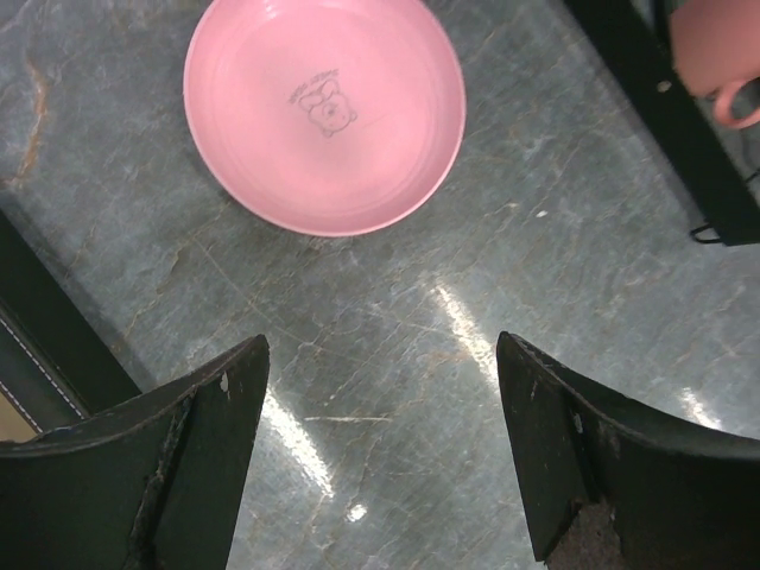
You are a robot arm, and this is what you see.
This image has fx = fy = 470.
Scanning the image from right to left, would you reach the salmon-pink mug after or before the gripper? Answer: before
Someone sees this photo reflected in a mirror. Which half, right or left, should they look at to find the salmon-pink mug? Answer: left
